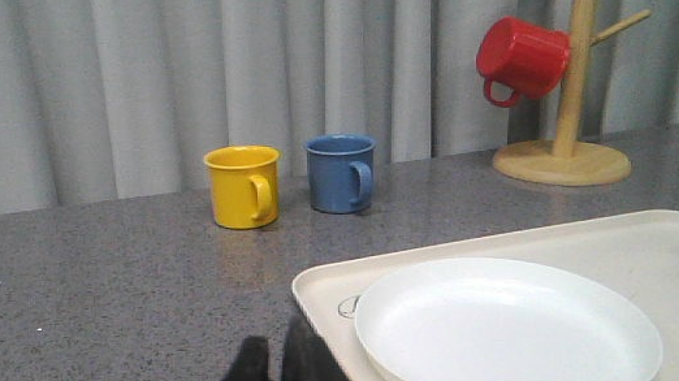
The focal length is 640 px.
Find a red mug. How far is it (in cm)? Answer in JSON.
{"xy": [522, 56], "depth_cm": 67.1}
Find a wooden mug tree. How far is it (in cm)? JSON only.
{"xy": [565, 160], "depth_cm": 75.6}
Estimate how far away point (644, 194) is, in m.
0.670
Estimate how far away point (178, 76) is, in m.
0.733
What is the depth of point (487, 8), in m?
0.787
